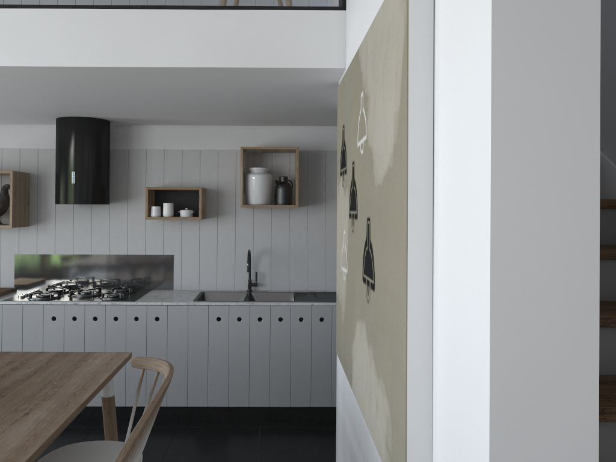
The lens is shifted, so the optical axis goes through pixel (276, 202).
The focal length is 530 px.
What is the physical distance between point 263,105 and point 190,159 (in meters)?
1.14

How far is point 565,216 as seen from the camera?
0.85 meters

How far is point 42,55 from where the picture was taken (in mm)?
2616

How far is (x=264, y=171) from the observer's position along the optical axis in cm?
432

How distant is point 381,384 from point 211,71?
71.9 inches

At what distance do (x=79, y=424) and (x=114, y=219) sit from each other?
5.26 feet

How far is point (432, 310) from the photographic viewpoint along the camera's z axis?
115cm

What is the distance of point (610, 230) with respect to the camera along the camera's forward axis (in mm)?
2248

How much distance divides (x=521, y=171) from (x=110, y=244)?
4098 mm

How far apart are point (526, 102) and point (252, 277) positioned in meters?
3.79

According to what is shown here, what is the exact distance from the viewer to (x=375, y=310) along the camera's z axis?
150cm

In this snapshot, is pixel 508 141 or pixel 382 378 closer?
pixel 508 141

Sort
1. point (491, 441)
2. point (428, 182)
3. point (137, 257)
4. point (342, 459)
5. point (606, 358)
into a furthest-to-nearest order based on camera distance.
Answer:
point (137, 257) > point (342, 459) > point (606, 358) > point (428, 182) > point (491, 441)

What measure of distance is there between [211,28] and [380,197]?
1.57 m

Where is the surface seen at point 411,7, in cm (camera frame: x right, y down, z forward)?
(29, -42, 116)

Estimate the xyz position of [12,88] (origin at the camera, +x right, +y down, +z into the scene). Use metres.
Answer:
(-1.55, -0.67, 3.11)

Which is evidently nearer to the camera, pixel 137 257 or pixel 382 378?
pixel 382 378

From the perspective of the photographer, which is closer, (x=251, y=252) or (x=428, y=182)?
(x=428, y=182)

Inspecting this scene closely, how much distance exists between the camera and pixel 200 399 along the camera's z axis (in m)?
3.94

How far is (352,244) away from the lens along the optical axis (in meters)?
1.95

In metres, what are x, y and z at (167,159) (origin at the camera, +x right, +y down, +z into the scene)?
(-0.93, -0.37, 4.51)

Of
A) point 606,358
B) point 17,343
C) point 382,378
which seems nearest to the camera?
point 382,378

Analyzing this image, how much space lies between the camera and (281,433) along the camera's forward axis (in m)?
3.76
